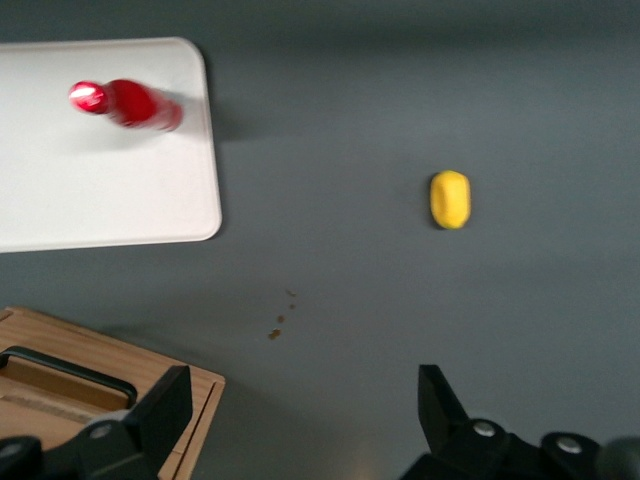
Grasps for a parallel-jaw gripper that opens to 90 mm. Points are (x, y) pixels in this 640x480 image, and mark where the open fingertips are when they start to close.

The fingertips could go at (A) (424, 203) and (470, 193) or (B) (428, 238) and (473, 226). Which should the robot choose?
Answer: A

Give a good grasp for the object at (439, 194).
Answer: [[426, 221], [469, 174]]

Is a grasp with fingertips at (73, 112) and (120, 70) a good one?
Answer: Yes

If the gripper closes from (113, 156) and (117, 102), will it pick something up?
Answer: No

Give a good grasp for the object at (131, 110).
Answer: [[113, 128], [117, 73]]

